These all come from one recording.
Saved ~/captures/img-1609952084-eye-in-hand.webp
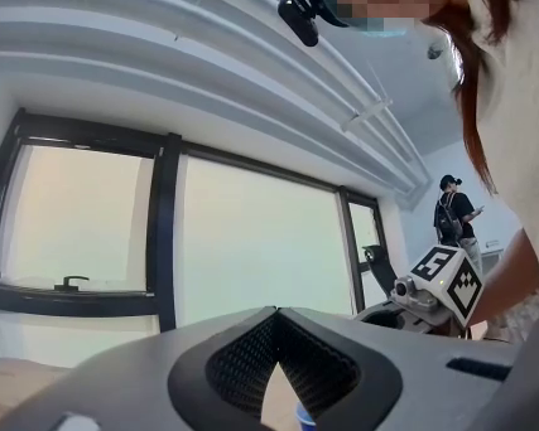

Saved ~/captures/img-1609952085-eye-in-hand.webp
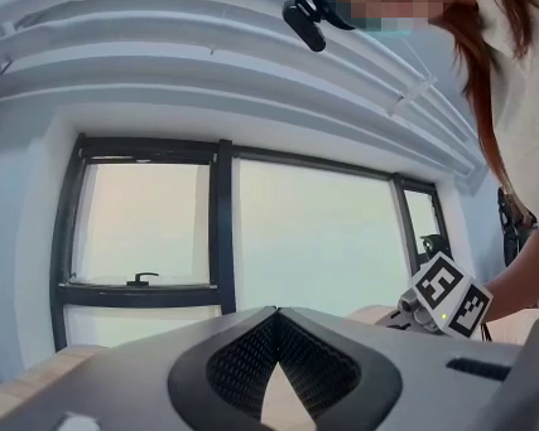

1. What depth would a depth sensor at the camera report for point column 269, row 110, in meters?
1.03 m
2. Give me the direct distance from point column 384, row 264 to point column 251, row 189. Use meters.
1.25 m
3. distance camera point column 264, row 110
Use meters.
1.02 m
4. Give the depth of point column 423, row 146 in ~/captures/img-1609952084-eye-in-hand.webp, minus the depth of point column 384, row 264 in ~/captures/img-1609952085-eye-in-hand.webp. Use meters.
1.09 m
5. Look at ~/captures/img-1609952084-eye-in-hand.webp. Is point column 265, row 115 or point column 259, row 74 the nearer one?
point column 259, row 74
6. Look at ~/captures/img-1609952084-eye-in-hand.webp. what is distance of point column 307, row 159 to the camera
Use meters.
1.42 m
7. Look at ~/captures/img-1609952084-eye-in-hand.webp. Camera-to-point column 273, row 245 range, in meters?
1.33 m
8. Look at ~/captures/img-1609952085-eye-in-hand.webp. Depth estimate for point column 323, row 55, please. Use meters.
0.80 m
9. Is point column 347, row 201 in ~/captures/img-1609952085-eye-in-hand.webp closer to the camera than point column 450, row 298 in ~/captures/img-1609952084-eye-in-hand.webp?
no
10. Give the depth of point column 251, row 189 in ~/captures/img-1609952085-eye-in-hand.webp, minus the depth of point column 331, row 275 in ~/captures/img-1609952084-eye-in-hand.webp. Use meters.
-0.37 m
